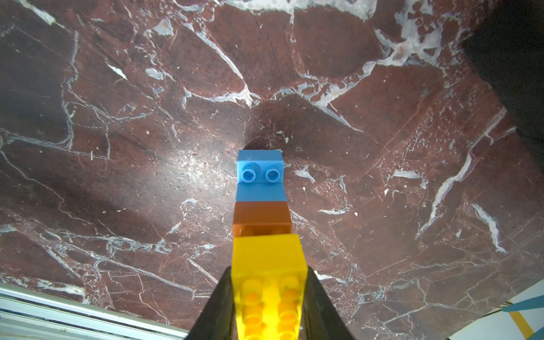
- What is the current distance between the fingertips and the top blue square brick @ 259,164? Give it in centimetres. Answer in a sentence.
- The top blue square brick @ 259,164 lies roughly 6.1 centimetres from the fingertips.
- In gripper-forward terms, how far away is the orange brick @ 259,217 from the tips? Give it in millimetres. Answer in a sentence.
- The forward distance from the fingertips along the gripper's pointing direction to the orange brick @ 259,217 is 19 millimetres.
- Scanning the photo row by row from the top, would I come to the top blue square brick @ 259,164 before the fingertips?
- Yes.
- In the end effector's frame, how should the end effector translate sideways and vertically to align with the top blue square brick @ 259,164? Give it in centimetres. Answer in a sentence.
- To line the gripper up with the top blue square brick @ 259,164 in its own frame, it should move 0.6 centimetres to the left and 3.3 centimetres up.
